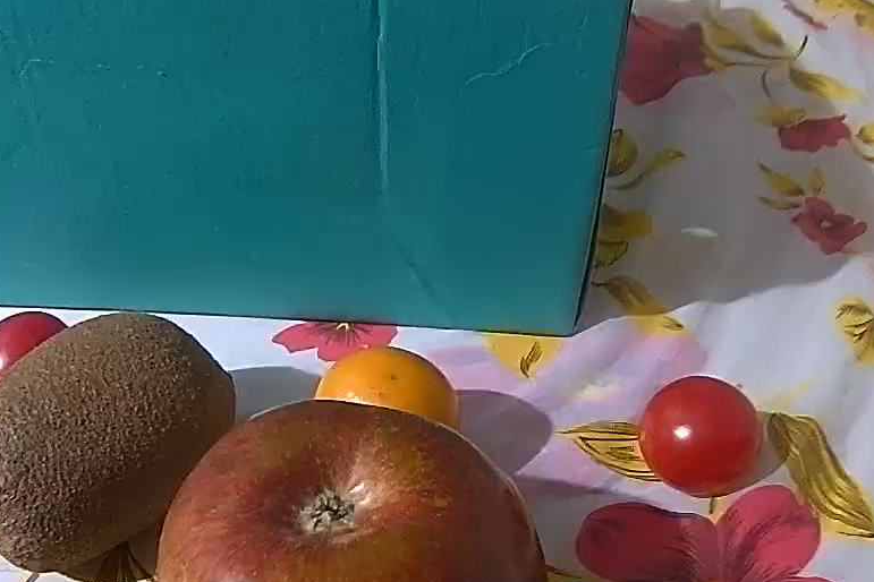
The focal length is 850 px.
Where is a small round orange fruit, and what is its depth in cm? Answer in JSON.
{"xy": [378, 374], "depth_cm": 18.2}
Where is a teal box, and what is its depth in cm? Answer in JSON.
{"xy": [302, 61], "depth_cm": 17.1}
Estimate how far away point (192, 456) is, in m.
0.181
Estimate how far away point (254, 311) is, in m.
0.231
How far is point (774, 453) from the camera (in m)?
0.197
